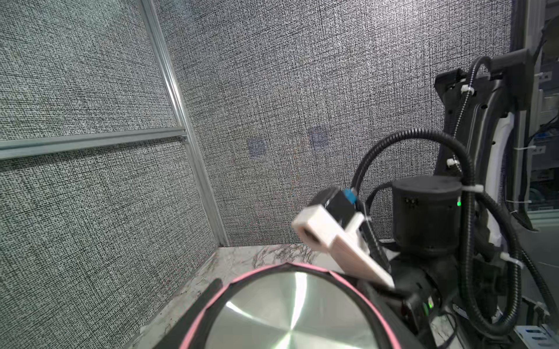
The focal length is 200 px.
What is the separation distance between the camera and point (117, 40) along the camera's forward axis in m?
0.58

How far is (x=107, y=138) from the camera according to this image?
507 millimetres

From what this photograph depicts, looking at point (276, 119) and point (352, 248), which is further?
point (276, 119)

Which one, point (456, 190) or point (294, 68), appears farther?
point (294, 68)

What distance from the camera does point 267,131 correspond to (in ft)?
2.28

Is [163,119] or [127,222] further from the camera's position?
[163,119]

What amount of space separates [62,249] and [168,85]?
0.55 metres

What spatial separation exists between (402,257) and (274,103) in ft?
1.90

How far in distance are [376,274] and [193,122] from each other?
0.79 metres

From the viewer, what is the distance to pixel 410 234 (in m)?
0.19

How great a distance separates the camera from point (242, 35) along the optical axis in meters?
0.63

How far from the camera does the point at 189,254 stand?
72.2 cm

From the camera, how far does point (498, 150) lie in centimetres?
27.6

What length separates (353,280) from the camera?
0.17 metres

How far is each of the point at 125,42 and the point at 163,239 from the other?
23.26 inches

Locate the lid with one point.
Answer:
(287, 314)

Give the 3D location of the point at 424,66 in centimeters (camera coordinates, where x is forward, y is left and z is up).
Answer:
(53.5, -38.1, 28.8)

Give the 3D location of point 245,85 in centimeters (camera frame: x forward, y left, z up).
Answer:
(67.1, 13.8, 29.7)
